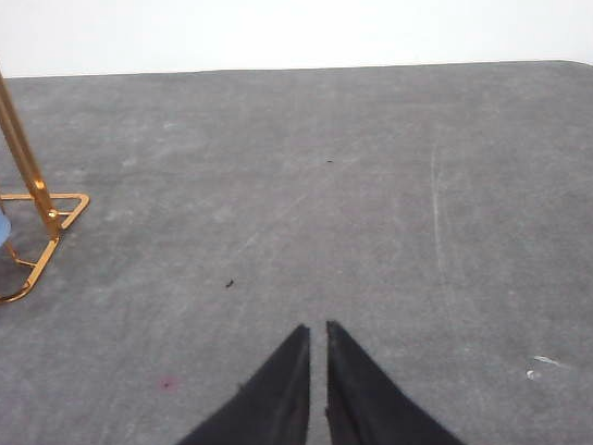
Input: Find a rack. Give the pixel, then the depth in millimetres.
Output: (8,137), 311 mm
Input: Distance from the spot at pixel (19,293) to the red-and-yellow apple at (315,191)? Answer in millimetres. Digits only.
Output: not in frame
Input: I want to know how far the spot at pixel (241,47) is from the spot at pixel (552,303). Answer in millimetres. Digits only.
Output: 526
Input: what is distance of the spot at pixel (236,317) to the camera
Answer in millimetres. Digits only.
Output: 287
